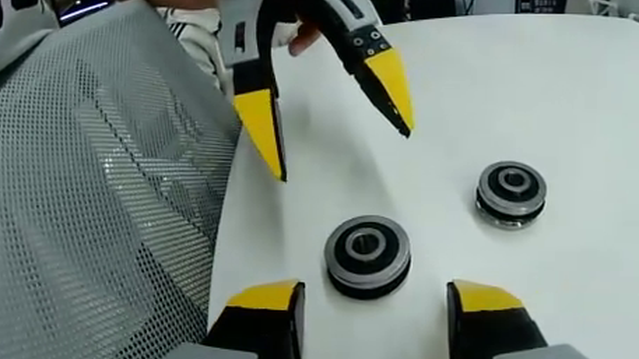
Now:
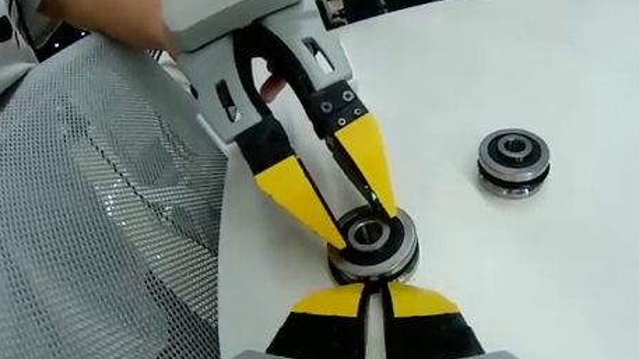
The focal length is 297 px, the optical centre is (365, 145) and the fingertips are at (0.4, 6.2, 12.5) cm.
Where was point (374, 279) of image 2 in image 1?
[366, 288]
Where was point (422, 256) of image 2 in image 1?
[413, 272]
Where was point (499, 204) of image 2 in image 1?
[493, 233]
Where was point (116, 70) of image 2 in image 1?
[136, 41]
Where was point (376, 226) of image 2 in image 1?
[374, 239]
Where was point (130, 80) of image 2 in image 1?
[148, 51]
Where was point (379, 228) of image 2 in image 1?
[376, 241]
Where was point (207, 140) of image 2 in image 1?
[217, 122]
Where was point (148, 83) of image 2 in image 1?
[166, 56]
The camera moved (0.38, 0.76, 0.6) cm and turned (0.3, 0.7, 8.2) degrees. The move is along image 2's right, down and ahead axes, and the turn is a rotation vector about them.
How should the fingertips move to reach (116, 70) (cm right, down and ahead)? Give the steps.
Same point in image 1: (136, 41)
Lens distortion: too large to triangulate
Depth by eye ≈ 18.4 cm
Right of the camera ≈ -21.6 cm
Down from the camera ≈ -6.5 cm
Offset = (right, down, depth) - fingertips = (-21.6, -6.5, 18.4) - (0.4, 6.2, 12.5) = (-22.0, -12.7, 5.9) cm
If I closed now, would that point be between the fingertips? no
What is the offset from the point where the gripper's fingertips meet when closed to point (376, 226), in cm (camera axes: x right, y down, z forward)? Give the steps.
Same point in image 1: (374, 239)
Lens distortion: small
Without the rotation = (374, 239) rotated by (-0.3, -0.7, -8.2) degrees = (384, 239)
Shift in y = 239 - 226 = 13 px
Pixels from centre = 239 - 145 = 94 px
Depth = (focal length * move down - pixels from centre * move ahead) / shift = (297 * 0.76 - 94 * 0.6) / 13 = (225.72 - 56.4) / 13 = 169.32 / 13 = 13.0 cm
Right of the camera = (x - centre x) * depth / focal length = (376 - 365) * 13.0 / 297 = 0.5 cm
Down from the camera = (y - centre y) * depth / focal length = (226 - 145) * 13.0 / 297 = 3.5 cm
Offset = (right, down, depth) - fingertips = (0.5, 3.5, 13.0) - (0.4, 6.2, 12.5) = (0.1, -2.7, 0.5) cm
If I closed now, would that point be between the fingertips? no
